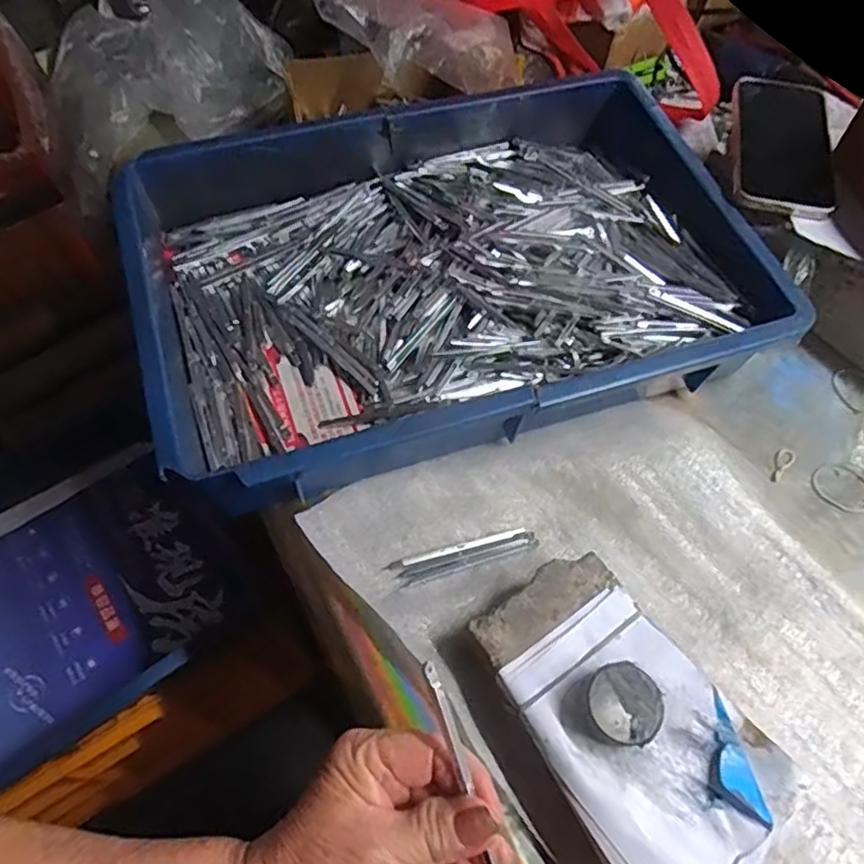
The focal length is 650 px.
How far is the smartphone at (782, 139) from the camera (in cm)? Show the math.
Opposite edges: (786, 81), (786, 216)
Actual size across the line of sight: about 10.6 cm
Apparent size = 216 - 81 = 135 px
Distance = focal length * actual size / apparent size = 650 * 10.6 / 135 = 51.0 cm
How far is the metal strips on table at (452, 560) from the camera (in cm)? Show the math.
Opposite edges: (394, 574), (535, 537)
Actual size across the line of sight: about 9.4 cm
Apparent size = sqrt((535 - 394)^2 + (574 - 537)^2) = 146 px
Distance = focal length * actual size / apparent size = 650 * 9.4 / 146 = 41.8 cm
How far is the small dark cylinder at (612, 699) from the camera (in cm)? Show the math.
Opposite edges: (559, 706), (665, 706)
Actual size across the line of sight: about 5.4 cm
Apparent size = 665 - 559 = 106 px
Distance = focal length * actual size / apparent size = 650 * 5.4 / 106 = 33.1 cm
